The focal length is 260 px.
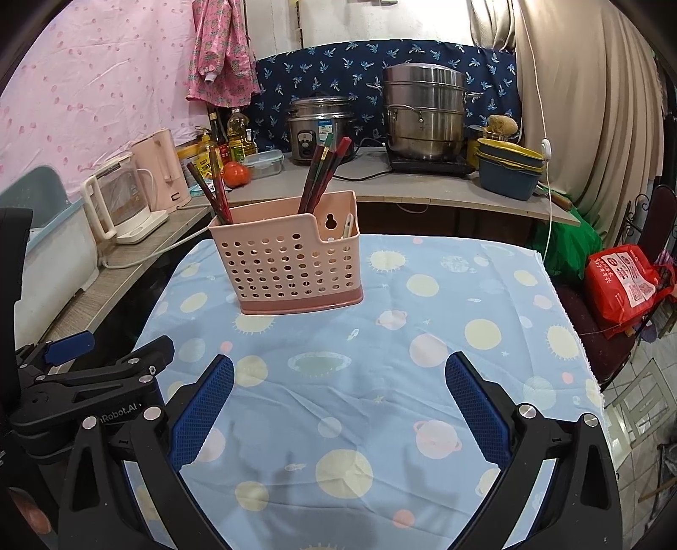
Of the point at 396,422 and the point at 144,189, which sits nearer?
the point at 396,422

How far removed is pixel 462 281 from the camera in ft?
1.276

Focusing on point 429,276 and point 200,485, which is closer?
point 200,485

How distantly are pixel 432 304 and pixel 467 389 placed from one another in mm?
280

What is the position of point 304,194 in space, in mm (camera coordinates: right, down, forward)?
(-39, -97, 270)

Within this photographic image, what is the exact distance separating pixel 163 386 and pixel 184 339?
0.086 metres

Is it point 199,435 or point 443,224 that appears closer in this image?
point 199,435

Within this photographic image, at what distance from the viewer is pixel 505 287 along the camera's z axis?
367mm

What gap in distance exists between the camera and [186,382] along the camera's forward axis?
284 mm

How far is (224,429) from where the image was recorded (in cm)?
23.5

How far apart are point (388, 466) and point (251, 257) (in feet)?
0.926

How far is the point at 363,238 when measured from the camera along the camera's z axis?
51.2 cm

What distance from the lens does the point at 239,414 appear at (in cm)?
25.1

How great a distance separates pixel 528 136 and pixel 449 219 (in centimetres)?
58.1

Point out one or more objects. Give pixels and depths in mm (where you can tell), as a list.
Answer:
- red bag (626, 284)
- white spoon handle (348, 224): 356 mm

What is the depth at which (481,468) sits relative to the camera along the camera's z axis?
0.177m

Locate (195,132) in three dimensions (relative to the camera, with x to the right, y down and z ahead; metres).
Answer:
(-0.653, -0.686, 0.903)

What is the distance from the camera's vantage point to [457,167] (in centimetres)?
72.1
